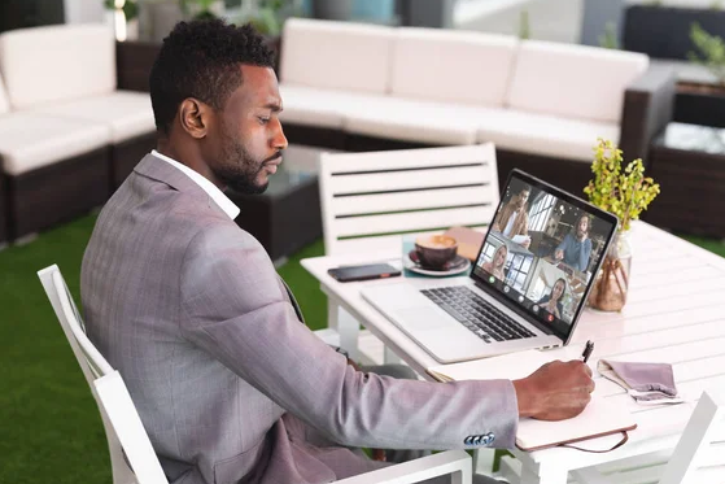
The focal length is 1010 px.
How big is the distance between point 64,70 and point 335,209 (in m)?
3.30

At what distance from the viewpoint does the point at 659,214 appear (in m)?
4.91

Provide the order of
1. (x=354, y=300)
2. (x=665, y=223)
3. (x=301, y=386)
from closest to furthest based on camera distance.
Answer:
(x=301, y=386) < (x=354, y=300) < (x=665, y=223)

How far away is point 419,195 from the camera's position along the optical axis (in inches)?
112

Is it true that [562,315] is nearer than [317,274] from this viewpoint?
Yes

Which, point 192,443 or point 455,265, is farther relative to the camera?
point 455,265

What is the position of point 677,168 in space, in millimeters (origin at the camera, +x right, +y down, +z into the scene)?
(1509, -354, 4841)

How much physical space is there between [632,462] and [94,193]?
3.57 m

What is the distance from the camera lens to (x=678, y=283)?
2.30 meters

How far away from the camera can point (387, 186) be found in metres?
2.81

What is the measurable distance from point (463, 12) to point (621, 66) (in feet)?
19.0

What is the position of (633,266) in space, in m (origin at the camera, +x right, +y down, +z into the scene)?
(0.65, 0.06, 2.42)

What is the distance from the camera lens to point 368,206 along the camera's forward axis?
2.79 metres

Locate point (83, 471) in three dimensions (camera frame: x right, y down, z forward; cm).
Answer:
(-77, 63, 280)

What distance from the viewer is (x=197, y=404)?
1.57 meters

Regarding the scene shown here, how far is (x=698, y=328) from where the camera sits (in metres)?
2.03

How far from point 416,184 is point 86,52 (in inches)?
136

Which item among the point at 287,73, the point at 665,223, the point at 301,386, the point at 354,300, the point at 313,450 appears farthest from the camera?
the point at 287,73

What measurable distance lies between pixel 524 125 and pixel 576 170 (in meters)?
0.43

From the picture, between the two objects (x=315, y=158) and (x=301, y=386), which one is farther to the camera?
(x=315, y=158)

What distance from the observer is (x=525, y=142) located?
5036mm

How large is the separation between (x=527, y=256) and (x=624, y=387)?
0.38 metres

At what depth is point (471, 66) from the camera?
5713 mm
